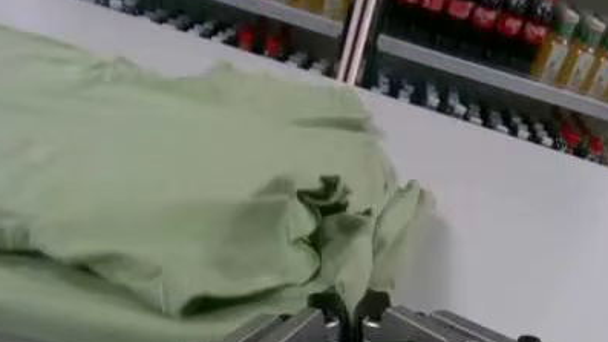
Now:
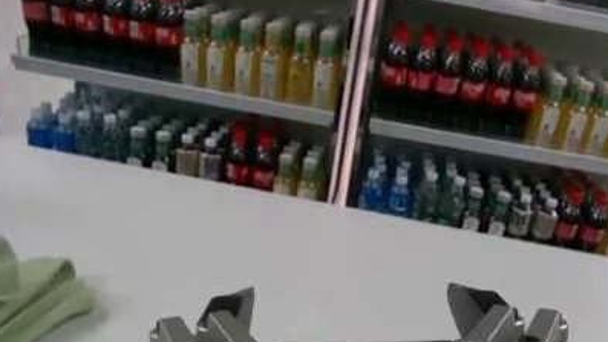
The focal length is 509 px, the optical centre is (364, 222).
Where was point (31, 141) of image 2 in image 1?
hidden
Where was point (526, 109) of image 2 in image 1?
[535, 43]
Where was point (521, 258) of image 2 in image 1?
[511, 150]
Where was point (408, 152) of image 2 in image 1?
[412, 76]
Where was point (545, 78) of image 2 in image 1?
[558, 14]
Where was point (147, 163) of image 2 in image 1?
hidden
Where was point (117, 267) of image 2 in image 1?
[133, 92]
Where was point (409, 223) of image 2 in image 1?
[410, 107]
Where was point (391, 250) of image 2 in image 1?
[390, 123]
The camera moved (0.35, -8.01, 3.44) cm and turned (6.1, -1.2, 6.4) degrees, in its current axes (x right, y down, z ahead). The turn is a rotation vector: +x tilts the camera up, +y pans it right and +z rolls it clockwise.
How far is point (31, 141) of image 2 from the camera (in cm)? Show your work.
In image 1: hidden, so can't triangulate
Estimated depth: about 145.4 cm
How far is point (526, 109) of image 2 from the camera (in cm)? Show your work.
In image 1: (535, 43)
Lens distortion: small
Without the rotation = (535, 43) rotated by (-6.1, 1.2, -6.4) degrees = (524, 83)
Shift in y = 83 - 109 = -26 px
Pixels from centre = 83 - 222 = -139 px
Depth = (focal length * move down - pixels from centre * move ahead) / shift = (509 * (-8.01) - (-139) * 3.44) / (-26) = (-4077.09 - (-478.16)) / (-26) = -3598.93 / (-26) = 138.4 cm
